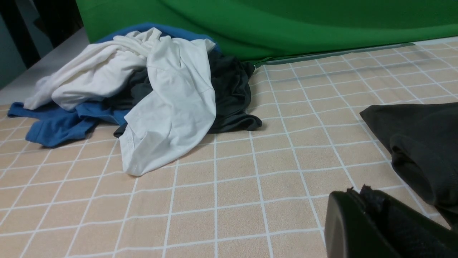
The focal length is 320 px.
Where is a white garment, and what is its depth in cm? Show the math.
Pixel: (170, 119)
Edge pixels: (145, 97), (212, 123)
Apparent size = √((212 - 145)² + (123 - 97)²) = 72 px
Real size ≈ 10.4 cm
Distance from the camera = focal length · real size / apparent size = 320 · 10.4 / 72 = 46.2 cm
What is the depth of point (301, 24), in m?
0.61
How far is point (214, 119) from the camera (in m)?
0.44
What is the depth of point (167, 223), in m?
0.32
